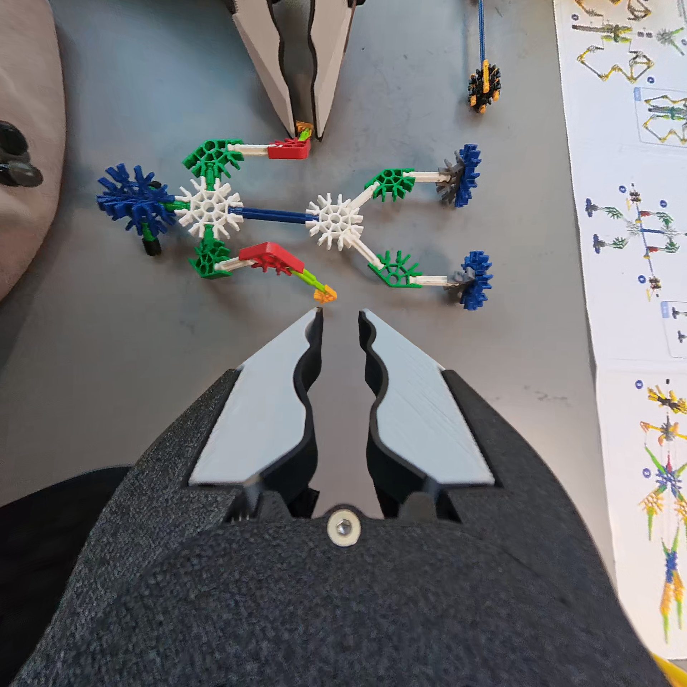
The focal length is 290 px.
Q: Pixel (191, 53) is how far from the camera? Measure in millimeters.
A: Maybe 213 millimeters.
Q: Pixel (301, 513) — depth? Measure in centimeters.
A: Depth: 17.5 centimeters.
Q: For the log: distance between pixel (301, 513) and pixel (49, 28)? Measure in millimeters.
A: roughly 353 millimeters
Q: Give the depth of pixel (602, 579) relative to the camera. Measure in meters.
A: It's 0.049 meters away.
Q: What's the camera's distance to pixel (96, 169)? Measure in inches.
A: 7.6 inches, roughly.
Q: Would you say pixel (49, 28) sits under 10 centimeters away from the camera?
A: no
